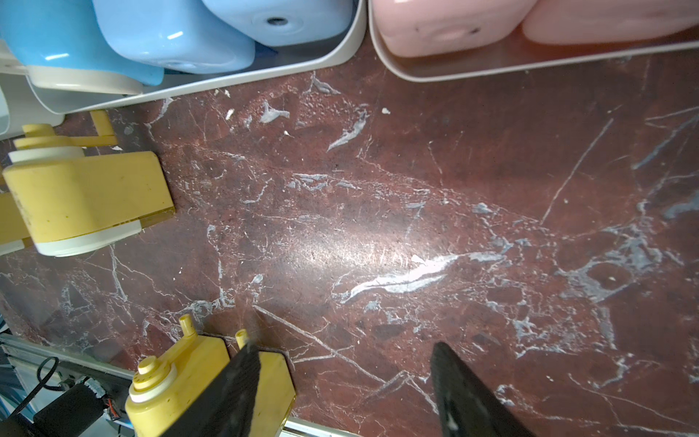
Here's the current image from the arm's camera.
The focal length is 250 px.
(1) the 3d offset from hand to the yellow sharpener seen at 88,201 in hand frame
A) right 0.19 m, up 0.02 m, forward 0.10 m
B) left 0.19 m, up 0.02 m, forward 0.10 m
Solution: B
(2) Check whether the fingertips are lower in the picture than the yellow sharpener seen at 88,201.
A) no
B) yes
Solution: B
